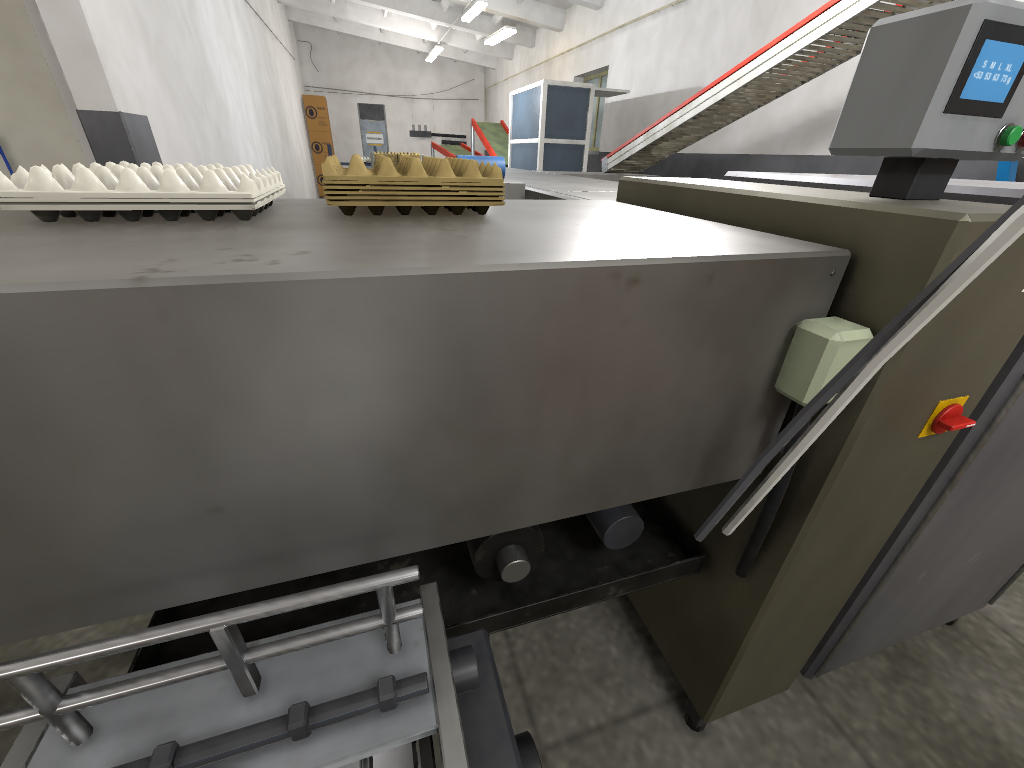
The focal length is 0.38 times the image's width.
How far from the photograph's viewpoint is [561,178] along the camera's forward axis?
3.16 m

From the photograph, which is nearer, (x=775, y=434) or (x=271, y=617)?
(x=775, y=434)

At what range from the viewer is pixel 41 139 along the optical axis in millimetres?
2588

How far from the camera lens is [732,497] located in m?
0.66

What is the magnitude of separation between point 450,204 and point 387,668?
27.29 inches

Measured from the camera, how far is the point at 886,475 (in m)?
0.72

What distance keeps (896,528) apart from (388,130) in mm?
14924

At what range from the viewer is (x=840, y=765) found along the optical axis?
108.1cm

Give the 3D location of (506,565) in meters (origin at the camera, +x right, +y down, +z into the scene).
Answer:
(-0.010, 0.338, 0.780)

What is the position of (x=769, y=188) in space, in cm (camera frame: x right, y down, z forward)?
(50.9, -38.7, 82.9)

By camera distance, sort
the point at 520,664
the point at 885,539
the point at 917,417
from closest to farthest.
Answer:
1. the point at 917,417
2. the point at 885,539
3. the point at 520,664

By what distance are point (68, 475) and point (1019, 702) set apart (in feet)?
7.36

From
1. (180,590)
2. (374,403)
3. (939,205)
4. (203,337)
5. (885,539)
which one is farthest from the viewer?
(885,539)

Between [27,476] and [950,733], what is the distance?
2022 mm

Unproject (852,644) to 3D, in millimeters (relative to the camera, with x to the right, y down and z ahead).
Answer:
(908, 694, 1118)

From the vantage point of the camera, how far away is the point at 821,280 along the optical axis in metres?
0.59

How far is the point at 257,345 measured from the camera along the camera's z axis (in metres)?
0.41

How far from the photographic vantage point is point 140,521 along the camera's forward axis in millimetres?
456

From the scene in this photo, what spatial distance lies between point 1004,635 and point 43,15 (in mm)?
4923

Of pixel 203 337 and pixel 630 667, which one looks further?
pixel 630 667

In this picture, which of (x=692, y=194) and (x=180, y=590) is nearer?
(x=180, y=590)

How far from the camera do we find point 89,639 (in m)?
1.29

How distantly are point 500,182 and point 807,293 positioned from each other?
0.52m
